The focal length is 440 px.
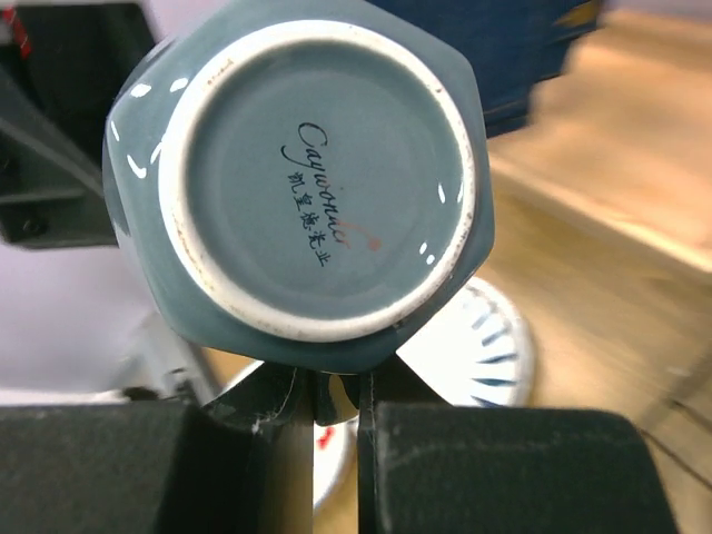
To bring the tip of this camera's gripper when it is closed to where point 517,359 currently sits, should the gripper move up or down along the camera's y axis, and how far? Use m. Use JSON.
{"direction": "down", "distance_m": 0.068}

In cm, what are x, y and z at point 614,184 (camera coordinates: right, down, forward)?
(28.2, -9.4, 47.8)

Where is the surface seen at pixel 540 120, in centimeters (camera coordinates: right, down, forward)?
(23.1, -19.0, 55.5)

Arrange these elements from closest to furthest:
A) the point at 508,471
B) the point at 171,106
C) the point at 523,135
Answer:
the point at 508,471, the point at 171,106, the point at 523,135

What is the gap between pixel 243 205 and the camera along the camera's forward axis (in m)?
0.079

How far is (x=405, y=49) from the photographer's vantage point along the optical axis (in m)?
0.078

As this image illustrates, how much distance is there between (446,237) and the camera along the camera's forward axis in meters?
0.085

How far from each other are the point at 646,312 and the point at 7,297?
0.870 m

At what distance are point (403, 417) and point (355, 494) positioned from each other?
0.527 meters

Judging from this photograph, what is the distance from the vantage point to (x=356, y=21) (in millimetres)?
79

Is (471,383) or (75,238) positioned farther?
(471,383)

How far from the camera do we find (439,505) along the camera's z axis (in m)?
0.030

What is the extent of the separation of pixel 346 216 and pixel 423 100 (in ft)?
0.085

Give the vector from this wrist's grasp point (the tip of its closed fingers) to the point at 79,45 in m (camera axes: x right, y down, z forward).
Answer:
(-0.132, -0.131, 0.064)

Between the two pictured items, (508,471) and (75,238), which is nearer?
(508,471)

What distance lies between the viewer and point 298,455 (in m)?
0.082

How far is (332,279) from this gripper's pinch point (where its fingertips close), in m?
0.069

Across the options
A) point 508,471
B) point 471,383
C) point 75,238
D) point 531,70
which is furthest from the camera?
point 471,383

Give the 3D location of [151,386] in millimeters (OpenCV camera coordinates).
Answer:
(-362, 204, 757)

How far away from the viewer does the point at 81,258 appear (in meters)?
0.708

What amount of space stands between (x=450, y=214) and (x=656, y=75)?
0.567 metres

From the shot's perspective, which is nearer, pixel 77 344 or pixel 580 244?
pixel 580 244

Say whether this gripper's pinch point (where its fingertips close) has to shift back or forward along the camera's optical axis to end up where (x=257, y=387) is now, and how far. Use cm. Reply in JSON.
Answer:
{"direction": "back", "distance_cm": 6.2}

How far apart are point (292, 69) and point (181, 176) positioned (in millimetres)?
27

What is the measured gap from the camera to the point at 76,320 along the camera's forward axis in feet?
2.509

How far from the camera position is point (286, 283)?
80 millimetres

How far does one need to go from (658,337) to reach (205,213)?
18.16 inches
